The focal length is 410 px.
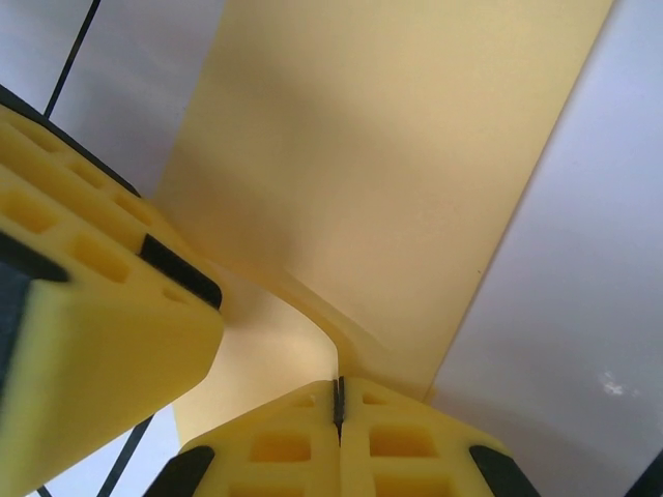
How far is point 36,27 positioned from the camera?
0.15 metres

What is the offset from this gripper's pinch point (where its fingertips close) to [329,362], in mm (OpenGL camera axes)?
(-2, 8, -4)

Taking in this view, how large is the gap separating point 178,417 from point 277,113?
0.09 m

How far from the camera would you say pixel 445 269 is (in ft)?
0.29

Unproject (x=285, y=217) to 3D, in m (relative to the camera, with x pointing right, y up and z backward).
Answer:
(-0.012, 0.009, -0.105)

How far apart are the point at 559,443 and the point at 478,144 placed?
6.2cm

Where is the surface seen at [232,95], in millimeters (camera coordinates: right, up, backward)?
(-28, 44, -114)

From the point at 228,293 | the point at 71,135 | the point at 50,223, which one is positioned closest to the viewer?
the point at 50,223

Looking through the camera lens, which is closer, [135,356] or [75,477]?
[135,356]

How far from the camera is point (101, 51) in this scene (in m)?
0.14

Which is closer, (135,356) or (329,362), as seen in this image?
(135,356)

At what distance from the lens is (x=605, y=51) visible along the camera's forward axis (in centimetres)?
7.9

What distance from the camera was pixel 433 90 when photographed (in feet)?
0.30

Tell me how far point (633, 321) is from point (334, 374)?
6.1 cm

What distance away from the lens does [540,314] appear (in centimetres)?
8.1

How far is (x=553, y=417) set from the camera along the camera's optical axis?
0.08 m

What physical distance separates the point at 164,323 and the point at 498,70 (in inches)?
3.27

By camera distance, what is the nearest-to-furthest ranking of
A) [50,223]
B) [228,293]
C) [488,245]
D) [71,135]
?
1. [50,223]
2. [488,245]
3. [228,293]
4. [71,135]

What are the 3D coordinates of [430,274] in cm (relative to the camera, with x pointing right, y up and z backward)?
(2.2, -0.5, -9.0)

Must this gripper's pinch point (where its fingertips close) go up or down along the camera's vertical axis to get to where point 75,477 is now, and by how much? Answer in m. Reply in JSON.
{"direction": "down", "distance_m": 0.037}

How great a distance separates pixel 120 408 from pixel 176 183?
0.237 feet

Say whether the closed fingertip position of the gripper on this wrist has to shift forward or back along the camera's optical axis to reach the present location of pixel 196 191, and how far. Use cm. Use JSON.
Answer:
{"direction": "forward", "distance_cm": 2.4}

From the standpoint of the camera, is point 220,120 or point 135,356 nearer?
point 135,356

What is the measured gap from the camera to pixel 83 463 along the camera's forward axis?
0.421 feet

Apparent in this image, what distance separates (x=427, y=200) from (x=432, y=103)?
0.073 ft

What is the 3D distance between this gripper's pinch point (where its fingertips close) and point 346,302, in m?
0.02

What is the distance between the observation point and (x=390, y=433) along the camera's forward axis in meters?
0.07
